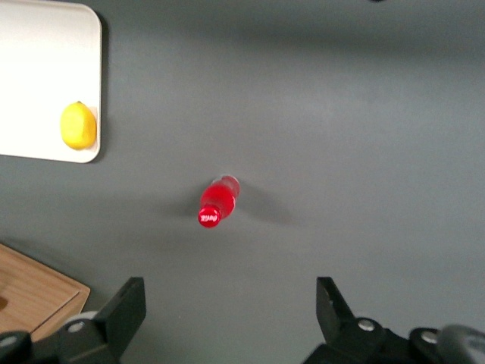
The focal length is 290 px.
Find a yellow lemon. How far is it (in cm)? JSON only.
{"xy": [78, 120], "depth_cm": 49.1}
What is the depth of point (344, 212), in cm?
55.2
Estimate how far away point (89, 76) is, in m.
0.52
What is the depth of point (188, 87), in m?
0.52
